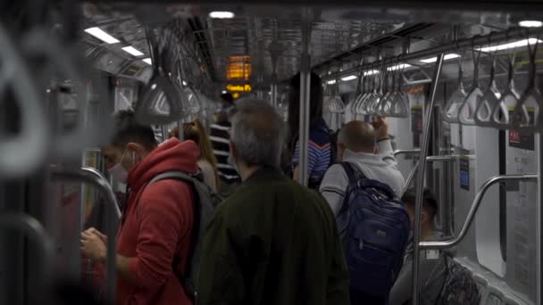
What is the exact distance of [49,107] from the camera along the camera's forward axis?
1674 mm

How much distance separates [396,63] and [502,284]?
3.09 m

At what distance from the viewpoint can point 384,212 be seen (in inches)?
154

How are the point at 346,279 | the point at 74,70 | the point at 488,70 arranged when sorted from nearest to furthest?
the point at 74,70
the point at 346,279
the point at 488,70

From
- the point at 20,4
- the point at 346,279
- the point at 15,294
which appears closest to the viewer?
the point at 20,4

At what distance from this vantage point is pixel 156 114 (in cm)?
185

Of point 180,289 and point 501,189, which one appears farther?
point 501,189

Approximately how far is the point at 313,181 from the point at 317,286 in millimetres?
2210

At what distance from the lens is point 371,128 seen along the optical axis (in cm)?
441

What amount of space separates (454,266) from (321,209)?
4.58m

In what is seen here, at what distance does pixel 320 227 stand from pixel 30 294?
1229 millimetres

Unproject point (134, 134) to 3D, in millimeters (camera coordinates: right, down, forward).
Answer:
(-678, -91, 3434)

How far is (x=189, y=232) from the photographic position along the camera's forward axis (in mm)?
3025

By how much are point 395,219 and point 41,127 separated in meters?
3.24

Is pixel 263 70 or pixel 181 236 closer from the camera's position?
pixel 181 236

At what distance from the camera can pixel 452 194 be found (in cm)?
788

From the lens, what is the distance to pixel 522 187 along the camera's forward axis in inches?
237

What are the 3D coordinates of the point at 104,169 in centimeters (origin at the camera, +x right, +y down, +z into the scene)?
(-140, 15, 584)

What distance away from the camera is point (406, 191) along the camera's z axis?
17.1 ft

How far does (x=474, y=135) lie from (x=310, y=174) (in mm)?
2642

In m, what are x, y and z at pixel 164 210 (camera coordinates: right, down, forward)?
(-0.45, 0.24, 2.90)

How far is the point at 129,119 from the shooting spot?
1.73 metres

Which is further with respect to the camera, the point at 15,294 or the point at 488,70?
the point at 488,70
